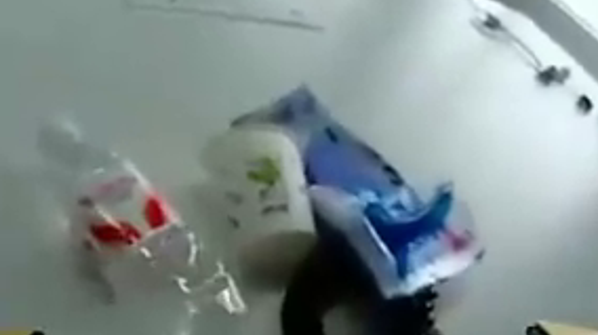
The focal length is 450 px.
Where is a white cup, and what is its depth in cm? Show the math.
Location: (255, 165)
Edges: (240, 128), (290, 271)
Size in the image = √((290 - 240)² + (271 - 128)²) = 151 px
Real size ≈ 10.4 cm
Depth = focal length · real size / size in the image = 450 · 10.4 / 151 = 31.0 cm
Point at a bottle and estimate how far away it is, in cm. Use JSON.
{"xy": [156, 249], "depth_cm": 22.7}
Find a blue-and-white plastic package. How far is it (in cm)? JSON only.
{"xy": [413, 243], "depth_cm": 31.1}
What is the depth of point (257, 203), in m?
0.279
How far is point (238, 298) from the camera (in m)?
0.277
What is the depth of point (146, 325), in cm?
24.2
